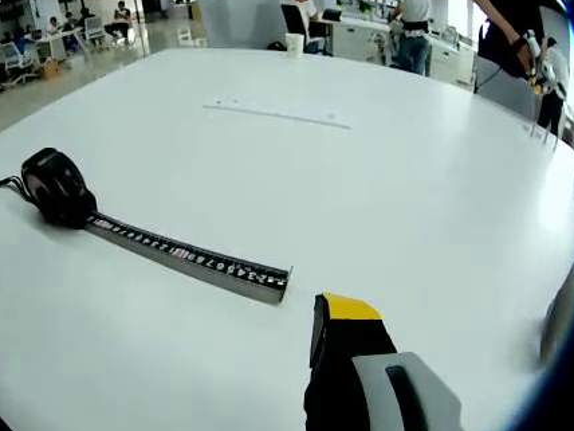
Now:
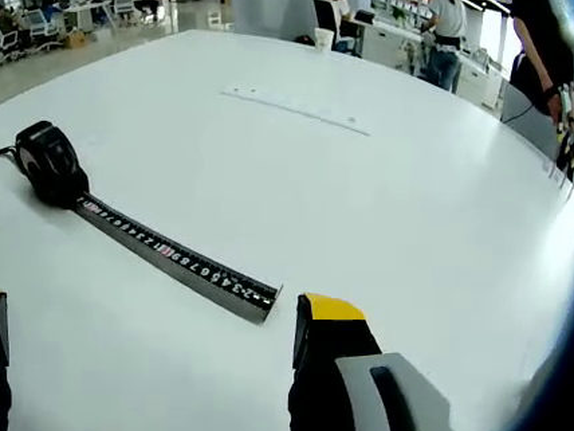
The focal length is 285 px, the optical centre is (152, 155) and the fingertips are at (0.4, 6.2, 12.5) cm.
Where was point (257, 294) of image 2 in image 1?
[271, 278]
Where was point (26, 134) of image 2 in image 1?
[33, 162]
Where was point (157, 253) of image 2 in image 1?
[173, 256]
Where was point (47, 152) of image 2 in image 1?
[57, 176]
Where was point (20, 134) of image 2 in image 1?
[27, 162]
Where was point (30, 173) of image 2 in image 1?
[37, 199]
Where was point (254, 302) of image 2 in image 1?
[269, 285]
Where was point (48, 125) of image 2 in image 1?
[53, 151]
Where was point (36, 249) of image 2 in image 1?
[49, 269]
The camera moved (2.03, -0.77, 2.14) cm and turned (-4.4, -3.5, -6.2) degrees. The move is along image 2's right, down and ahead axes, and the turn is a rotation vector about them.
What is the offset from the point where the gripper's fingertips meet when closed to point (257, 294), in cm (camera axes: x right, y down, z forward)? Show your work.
In image 1: (271, 278)
Lens distortion: large, but it has little effect on this depth
With the camera's turn undone = (271, 278) rotated by (4.4, 3.5, 6.2) degrees = (275, 268)
Parallax in y = 268 − 294 = -26 px
Pixels from centre = 268 − 155 = 113 px
Depth = (focal length × move down − pixels from centre × move ahead) ÷ parallax = (285 × (-0.77) − 113 × 2.14) ÷ (-26) = (-219.45 − 241.82) ÷ (-26) = -461.27 ÷ (-26) = 17.7 cm
Right of the camera ≈ 7.5 cm
Down from the camera ≈ 9.9 cm
From the fingertips = (right, down, depth) − fingertips = (7.5, 9.9, 17.7) − (0.4, 6.2, 12.5) = (7.1, 3.7, 5.2) cm
Between the fingers? no
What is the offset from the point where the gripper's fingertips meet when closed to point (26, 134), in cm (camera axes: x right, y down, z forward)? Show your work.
In image 1: (33, 162)
Lens distortion: small
With the camera's turn undone = (33, 162) rotated by (4.4, 3.5, 6.2) degrees = (54, 129)
Parallax in x = 54 − 26 = 28 px
Pixels from centre = 54 − 152 = -98 px
Depth = (focal length × move right − pixels from centre × move ahead) ÷ parallax = (285 × 2.03 − (-98) × 2.14) ÷ 28 = (578.55 − (-209.72)) ÷ 28 = 788.27 ÷ 28 = 28.2 cm
Right of the camera ≈ -13.5 cm
Down from the camera ≈ -2.2 cm
From the fingertips = (right, down, depth) − fingertips = (-13.5, -2.2, 28.2) − (0.4, 6.2, 12.5) = (-13.9, -8.4, 15.7) cm
Between the fingers? no
